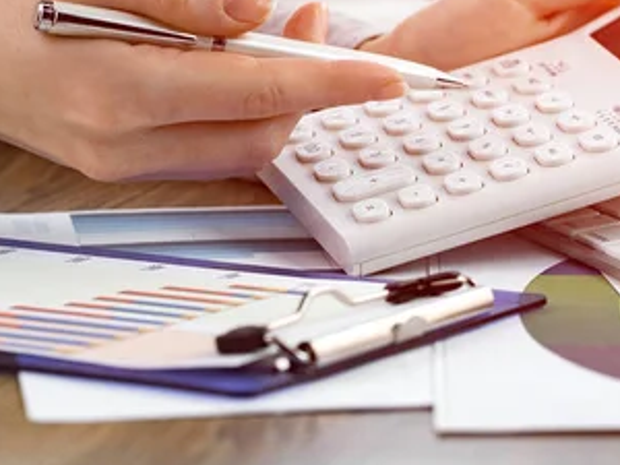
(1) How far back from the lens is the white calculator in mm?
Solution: 825mm
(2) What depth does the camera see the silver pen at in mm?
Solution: 772mm
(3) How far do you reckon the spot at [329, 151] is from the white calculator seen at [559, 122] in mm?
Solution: 83mm
